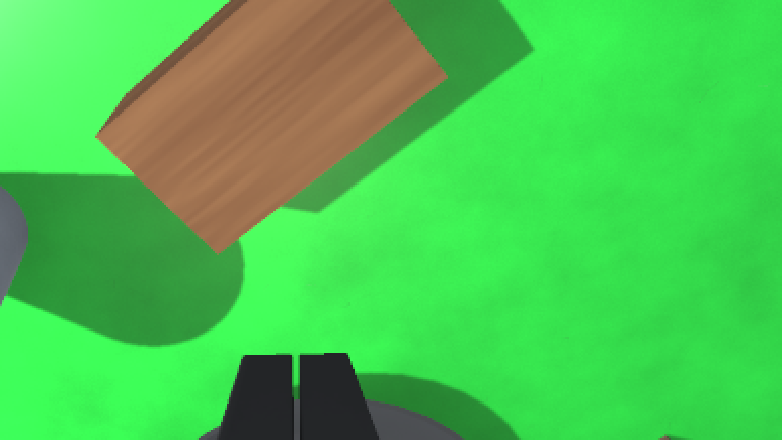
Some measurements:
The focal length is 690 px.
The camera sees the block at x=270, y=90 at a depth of 22.9 centimeters.
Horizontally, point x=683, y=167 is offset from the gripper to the right.
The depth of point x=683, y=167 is 29.6 centimeters.
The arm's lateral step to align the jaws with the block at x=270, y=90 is 0.7 centimeters left.
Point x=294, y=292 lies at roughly 32.0 centimeters from the camera.
